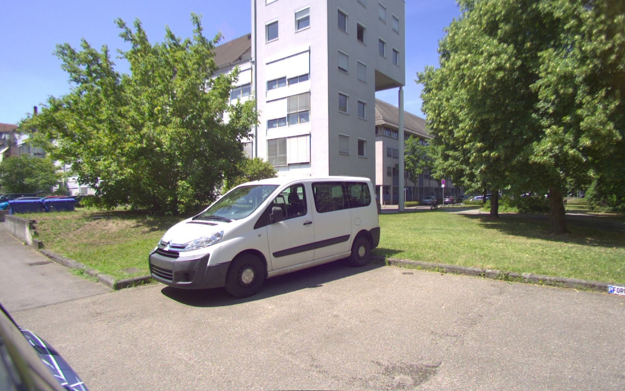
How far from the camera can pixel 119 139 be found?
10583 millimetres

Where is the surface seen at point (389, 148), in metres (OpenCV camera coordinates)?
(13.13, -7.19, 51.85)

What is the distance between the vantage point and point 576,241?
9647 millimetres

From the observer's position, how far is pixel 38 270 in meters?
7.22

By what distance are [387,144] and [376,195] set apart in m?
45.9

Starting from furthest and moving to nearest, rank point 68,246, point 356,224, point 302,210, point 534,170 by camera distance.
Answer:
point 534,170 > point 68,246 > point 356,224 > point 302,210

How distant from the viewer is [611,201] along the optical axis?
2582 centimetres

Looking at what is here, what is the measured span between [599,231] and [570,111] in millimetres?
5776

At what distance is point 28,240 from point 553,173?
663 inches

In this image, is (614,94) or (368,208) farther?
(614,94)

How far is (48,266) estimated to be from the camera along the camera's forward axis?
7810mm

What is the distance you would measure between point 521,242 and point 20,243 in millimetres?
16410

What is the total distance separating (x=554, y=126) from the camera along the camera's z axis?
956 centimetres

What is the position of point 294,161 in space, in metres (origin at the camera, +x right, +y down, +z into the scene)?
(-1.05, -2.47, 25.05)

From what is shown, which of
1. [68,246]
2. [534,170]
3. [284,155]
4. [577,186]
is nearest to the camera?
[68,246]

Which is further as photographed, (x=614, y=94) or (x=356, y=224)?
(x=614, y=94)

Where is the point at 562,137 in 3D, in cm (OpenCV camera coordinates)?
(664, -144, 845)

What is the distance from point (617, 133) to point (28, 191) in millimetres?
62230

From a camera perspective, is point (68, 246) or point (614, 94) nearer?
point (614, 94)

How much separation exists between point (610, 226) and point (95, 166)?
20508mm

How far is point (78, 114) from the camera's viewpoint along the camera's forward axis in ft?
45.0

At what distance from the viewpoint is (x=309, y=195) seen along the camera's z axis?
19.5 feet

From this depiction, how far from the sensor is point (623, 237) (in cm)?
1064
